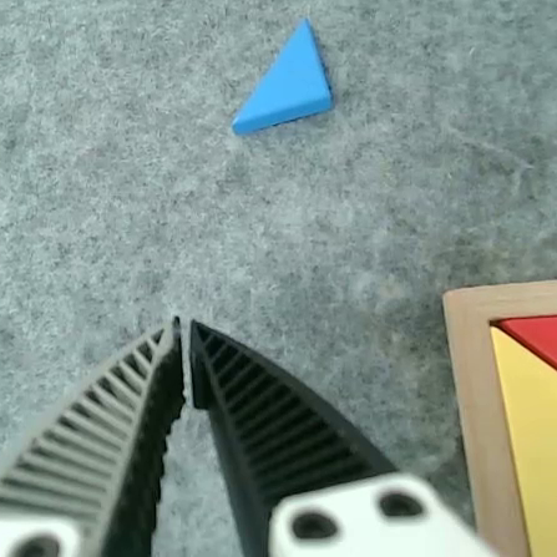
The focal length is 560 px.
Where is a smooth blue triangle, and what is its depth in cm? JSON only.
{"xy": [284, 84], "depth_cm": 18.5}
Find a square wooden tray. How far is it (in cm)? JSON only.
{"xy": [467, 421], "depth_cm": 15.0}
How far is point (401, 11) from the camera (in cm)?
18.3
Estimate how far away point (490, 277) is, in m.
0.161
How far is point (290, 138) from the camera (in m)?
0.182
